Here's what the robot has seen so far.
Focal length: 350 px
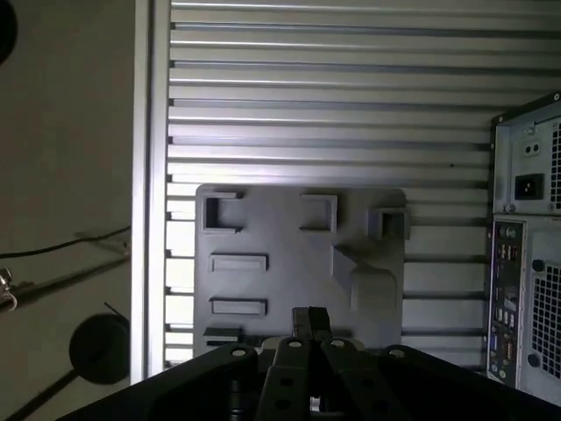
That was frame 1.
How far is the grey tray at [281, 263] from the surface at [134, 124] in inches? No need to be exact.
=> 8 in
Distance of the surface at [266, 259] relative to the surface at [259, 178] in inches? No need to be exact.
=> 3 in
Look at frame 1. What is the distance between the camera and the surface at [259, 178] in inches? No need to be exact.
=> 14 in
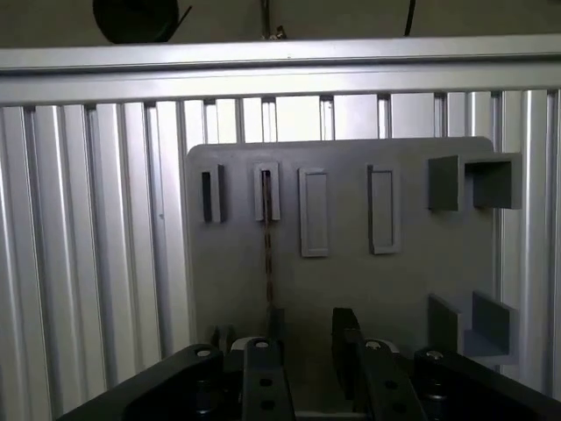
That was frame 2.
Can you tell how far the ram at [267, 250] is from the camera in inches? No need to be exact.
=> 9 in
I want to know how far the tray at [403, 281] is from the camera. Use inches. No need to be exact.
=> 9 in
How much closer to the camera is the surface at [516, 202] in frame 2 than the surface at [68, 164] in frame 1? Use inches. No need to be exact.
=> 38 in
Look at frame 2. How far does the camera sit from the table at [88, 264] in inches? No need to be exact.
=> 9 in
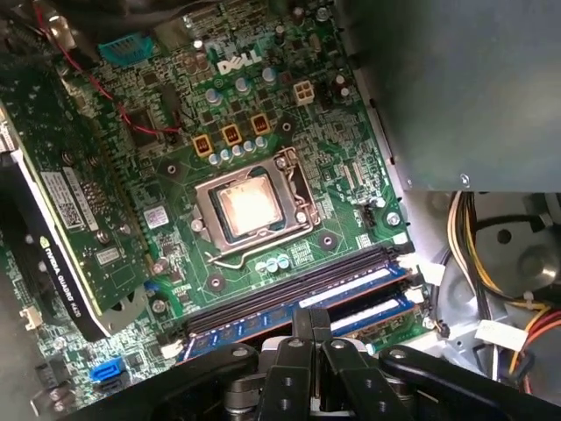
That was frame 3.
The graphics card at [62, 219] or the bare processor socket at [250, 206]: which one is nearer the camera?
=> The graphics card
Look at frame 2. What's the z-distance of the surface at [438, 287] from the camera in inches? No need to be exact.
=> 9 in
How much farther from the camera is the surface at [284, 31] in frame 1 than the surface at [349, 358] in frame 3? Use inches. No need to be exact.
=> 10 in
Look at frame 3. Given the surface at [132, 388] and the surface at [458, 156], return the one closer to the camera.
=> The surface at [132, 388]
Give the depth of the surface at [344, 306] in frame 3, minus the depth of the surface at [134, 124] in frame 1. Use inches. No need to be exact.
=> -6 in
